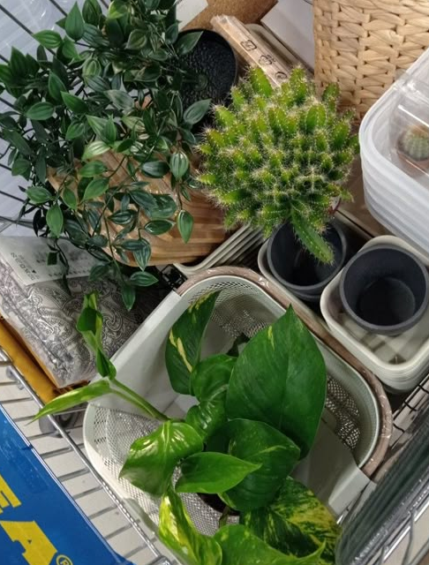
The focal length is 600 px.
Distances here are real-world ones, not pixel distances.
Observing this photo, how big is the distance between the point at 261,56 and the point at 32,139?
0.34 m

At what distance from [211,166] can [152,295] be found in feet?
1.32

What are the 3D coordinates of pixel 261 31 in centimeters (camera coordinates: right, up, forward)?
(8, 40, 95)

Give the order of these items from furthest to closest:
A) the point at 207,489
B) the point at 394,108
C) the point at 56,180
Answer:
the point at 56,180, the point at 394,108, the point at 207,489

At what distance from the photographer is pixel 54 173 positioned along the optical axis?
2.67ft

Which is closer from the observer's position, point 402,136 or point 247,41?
point 402,136

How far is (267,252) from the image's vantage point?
79cm

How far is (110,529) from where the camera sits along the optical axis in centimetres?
120

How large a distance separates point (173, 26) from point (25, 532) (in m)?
0.61

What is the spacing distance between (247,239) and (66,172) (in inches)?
10.9

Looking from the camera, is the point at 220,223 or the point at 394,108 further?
the point at 220,223

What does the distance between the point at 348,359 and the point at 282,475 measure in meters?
0.16

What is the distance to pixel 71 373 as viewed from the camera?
35.5 inches

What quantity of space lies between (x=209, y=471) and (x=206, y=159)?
1.23ft

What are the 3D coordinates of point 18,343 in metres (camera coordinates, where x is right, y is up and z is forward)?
(-0.31, -0.09, 0.96)

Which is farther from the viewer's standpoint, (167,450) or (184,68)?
(184,68)

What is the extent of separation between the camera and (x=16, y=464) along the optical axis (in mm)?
711

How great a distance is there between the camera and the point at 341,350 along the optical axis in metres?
0.74

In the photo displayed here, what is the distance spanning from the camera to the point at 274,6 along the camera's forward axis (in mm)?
978

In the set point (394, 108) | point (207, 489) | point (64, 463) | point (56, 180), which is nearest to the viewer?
point (207, 489)

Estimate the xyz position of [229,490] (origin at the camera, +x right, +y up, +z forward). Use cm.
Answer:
(2, -22, 67)

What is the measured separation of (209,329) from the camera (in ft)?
3.08

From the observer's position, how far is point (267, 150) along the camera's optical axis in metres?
0.68
